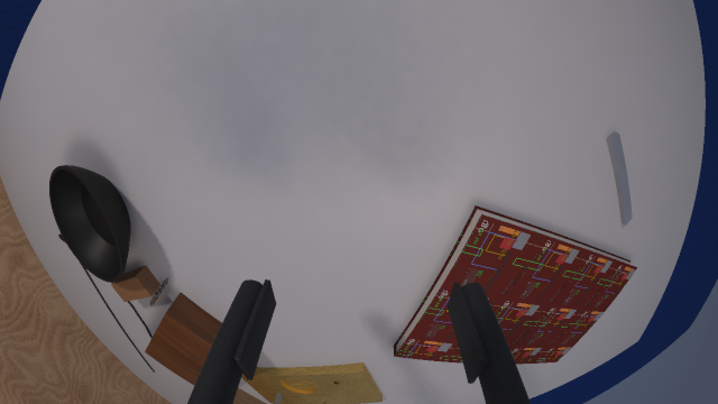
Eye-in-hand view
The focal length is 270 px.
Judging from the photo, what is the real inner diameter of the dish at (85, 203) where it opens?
0.11 meters
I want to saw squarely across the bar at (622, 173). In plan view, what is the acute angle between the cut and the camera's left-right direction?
44°
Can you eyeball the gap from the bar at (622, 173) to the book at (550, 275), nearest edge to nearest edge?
0.03 meters
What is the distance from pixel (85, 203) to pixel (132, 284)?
0.09 meters
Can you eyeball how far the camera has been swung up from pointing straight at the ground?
26°
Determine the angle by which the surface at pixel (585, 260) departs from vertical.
90°
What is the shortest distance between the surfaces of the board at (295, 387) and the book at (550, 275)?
0.04 meters
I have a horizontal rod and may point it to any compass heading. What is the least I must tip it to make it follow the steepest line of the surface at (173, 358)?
0°
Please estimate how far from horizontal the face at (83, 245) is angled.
62°
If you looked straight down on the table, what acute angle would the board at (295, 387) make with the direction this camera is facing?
69°
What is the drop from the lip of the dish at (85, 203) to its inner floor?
0.03 meters
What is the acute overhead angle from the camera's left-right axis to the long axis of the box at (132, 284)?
22°
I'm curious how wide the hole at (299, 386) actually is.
0.04 meters
